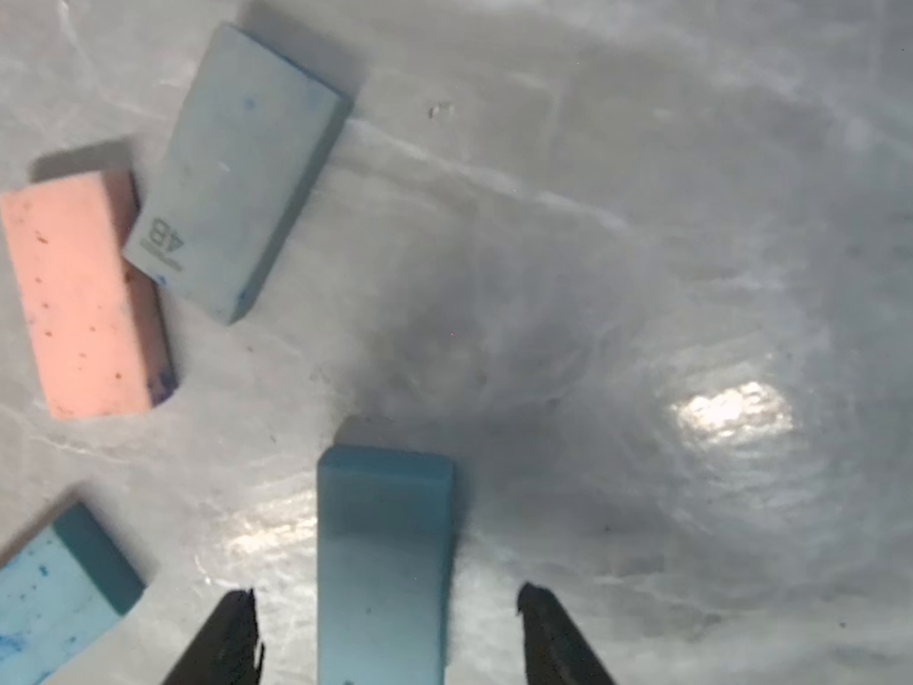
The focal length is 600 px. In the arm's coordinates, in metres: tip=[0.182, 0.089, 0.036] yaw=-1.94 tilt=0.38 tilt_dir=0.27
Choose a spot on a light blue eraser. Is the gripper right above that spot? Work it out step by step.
Light blue eraser: pixel (384, 581)
Spot straight below the gripper: (412, 562)
Error right in the picture ≈ -0.006 m
Error up in the picture ≈ -0.004 m
Picture right, in the arm's axes = (cos(yaw), sin(yaw)) = (cos(-1.94), sin(-1.94)) = (-0.361, -0.933)
Picture up, in the arm's axes = (-sin(yaw), cos(yaw)) = (0.933, -0.361)
Move = error right × picture right + error up × picture up = -0.006 × (-0.361, -0.933) + (-0.004) × (0.933, -0.361) = (-0.002, 0.007) m
Goal = tip + move = (0.182, 0.089) + (-0.002, 0.007) = (0.180, 0.096) m
Length of the move = √((-0.002)² + 0.007²) = 0.007 m
Lined up (within 0.02 m)? 0.007 < 0.02, so yes
